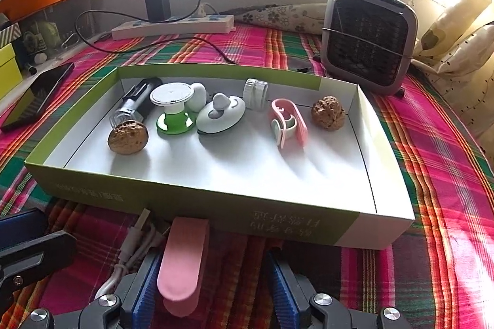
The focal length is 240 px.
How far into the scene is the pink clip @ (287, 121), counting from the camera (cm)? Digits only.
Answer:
17.5
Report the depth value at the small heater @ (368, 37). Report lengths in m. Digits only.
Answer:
0.197
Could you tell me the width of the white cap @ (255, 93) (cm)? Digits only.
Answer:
2.0
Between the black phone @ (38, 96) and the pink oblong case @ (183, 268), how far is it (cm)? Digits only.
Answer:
32.6
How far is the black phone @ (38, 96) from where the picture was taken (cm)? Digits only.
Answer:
25.8
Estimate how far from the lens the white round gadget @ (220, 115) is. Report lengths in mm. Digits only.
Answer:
171
